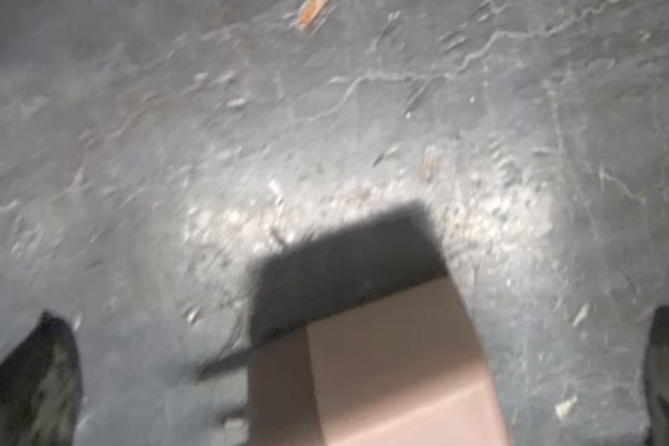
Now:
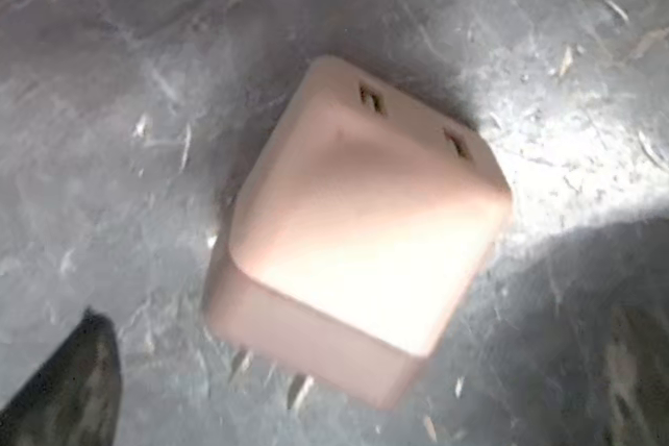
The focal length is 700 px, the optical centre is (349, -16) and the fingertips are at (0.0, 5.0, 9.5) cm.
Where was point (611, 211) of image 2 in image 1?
[582, 439]
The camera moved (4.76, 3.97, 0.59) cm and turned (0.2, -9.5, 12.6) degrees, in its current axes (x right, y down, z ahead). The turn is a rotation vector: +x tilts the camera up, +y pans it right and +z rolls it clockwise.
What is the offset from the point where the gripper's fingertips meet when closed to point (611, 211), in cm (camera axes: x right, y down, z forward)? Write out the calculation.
Same point in image 1: (582, 439)
Lens distortion: small
Corrected for the turn = (582, 439) rotated by (-0.2, 9.5, -12.6) degrees = (826, 401)
Shift in x = 826 - 611 = 215 px
Pixels from centre = 826 - 349 = 477 px
Depth = (focal length * move right - pixels from centre * move ahead) / shift = (700 * 4.76 - 477 * 0.59) / 215 = (3332 - 281.43) / 215 = 3050.57 / 215 = 14.2 cm
Right of the camera ≈ 5.3 cm
Down from the camera ≈ 4.3 cm
Offset = (right, down, depth) - fingertips = (5.3, 4.3, 14.2) - (0.0, 5.0, 9.5) = (5.3, -0.7, 4.7) cm
Between the fingers? no
